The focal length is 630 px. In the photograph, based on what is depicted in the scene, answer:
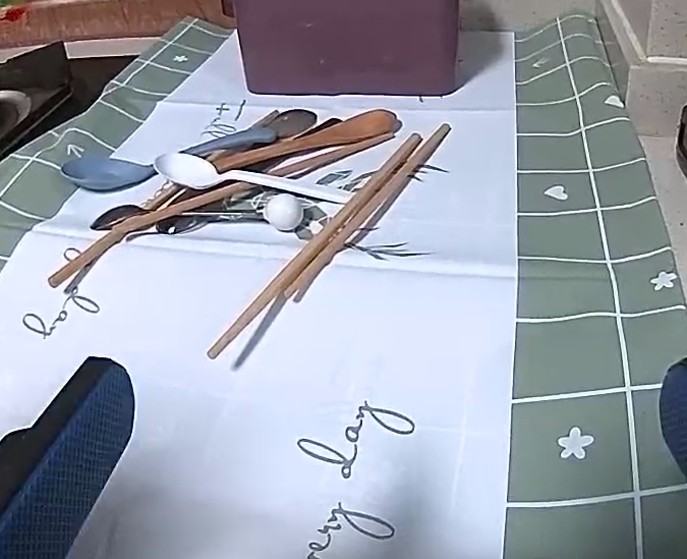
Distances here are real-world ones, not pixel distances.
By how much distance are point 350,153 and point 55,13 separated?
1.682 feet

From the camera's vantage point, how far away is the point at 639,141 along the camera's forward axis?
37.5 centimetres

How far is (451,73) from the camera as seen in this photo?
0.472 meters

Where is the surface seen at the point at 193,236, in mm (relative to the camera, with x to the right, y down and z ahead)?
(-88, -23, 362)

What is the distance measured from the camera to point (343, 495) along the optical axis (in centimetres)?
23.1

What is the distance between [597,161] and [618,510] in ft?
0.816

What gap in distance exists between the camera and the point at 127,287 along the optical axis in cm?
32.9

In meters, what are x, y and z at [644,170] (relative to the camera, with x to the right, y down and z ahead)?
(0.186, -0.063, 0.353)

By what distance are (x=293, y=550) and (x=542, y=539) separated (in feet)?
0.288

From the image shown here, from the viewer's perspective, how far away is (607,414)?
231 millimetres

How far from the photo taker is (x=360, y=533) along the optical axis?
21.7cm

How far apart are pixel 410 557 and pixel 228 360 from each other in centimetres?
12.6

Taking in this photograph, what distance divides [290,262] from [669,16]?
1.007 feet

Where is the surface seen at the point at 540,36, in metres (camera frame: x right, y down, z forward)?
(0.185, -0.226, 0.536)

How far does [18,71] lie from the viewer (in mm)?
519

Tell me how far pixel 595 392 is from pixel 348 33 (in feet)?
1.109

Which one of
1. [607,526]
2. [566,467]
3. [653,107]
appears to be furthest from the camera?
[653,107]

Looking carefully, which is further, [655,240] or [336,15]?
[336,15]

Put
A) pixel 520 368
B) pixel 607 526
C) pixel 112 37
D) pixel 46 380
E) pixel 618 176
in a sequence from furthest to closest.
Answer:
1. pixel 112 37
2. pixel 618 176
3. pixel 46 380
4. pixel 520 368
5. pixel 607 526

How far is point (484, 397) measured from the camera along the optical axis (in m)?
0.256

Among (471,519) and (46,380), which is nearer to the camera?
(471,519)

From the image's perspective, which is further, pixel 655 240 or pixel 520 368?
pixel 655 240

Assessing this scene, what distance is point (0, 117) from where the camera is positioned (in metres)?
0.511
